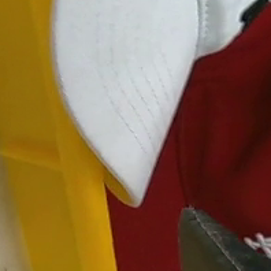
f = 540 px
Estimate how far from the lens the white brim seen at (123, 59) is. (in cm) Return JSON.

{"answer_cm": 18.8}

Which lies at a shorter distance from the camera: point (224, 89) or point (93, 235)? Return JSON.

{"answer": "point (93, 235)"}

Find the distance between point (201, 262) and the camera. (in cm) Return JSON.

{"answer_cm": 12.0}

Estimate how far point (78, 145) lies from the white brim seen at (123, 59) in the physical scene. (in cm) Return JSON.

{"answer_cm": 3.8}

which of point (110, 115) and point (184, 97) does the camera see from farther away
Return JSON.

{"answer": "point (184, 97)"}

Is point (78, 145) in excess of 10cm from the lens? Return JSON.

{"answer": true}

